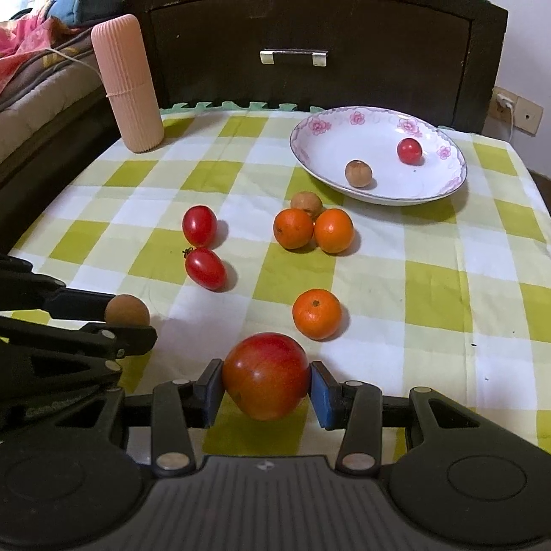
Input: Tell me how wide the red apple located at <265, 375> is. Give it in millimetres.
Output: Around 36 mm across.
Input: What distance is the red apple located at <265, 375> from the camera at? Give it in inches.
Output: Looks like 4.8 in.
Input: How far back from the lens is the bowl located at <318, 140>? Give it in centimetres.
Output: 32.1 cm.
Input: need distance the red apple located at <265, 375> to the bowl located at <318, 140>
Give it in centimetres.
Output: ~29.1 cm
